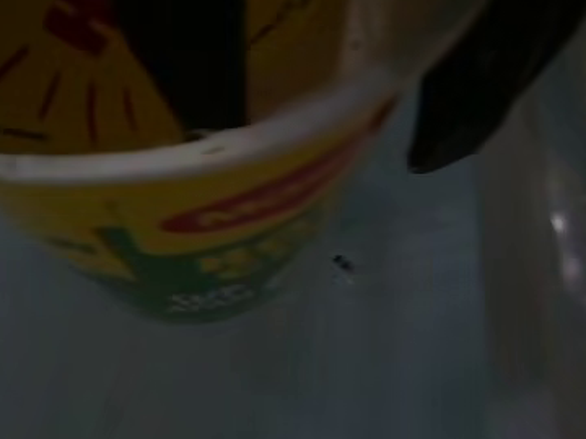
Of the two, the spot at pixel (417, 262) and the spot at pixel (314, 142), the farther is the spot at pixel (417, 262).
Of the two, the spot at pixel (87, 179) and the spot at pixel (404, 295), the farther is the spot at pixel (404, 295).
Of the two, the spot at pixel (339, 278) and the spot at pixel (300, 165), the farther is the spot at pixel (339, 278).
